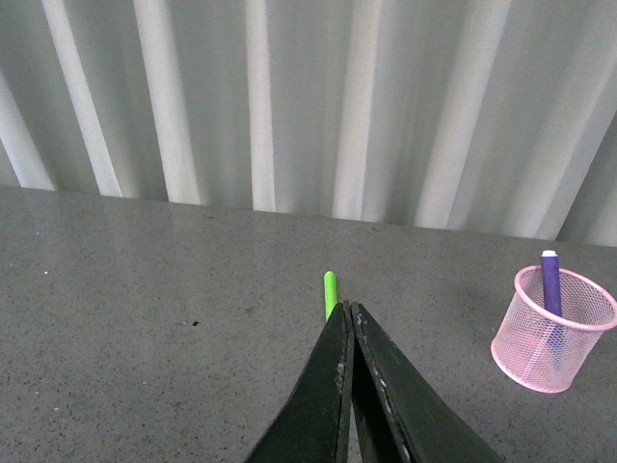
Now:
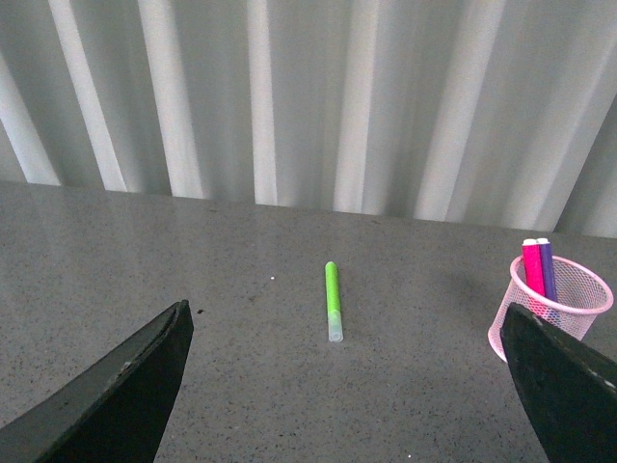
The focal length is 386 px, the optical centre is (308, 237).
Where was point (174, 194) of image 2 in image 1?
[171, 199]
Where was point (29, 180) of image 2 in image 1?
[22, 185]
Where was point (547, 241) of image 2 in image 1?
[554, 254]
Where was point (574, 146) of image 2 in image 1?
[578, 154]
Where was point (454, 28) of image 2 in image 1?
[457, 33]
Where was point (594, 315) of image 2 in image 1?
[601, 332]
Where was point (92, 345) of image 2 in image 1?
[82, 359]
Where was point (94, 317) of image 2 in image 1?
[86, 329]
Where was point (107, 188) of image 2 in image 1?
[102, 193]
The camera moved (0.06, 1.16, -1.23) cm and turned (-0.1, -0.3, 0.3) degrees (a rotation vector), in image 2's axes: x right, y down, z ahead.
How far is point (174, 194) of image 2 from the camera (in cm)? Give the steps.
Match in image 1: (171, 199)
Lens distortion: small
With the camera's turn undone = (171, 199) rotated by (0.1, 0.3, -0.3) degrees = (173, 199)
Parallax in y = 199 - 194 = 5 px, too small to triangulate
Depth by eye ≈ 72.1 cm
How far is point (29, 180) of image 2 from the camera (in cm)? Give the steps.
Match in image 1: (22, 185)
Lens distortion: small
With the camera's turn undone = (22, 185) rotated by (0.1, 0.3, -0.3) degrees = (25, 186)
Parallax in y = 186 - 180 = 6 px, too small to triangulate
Depth by eye ≈ 73.6 cm
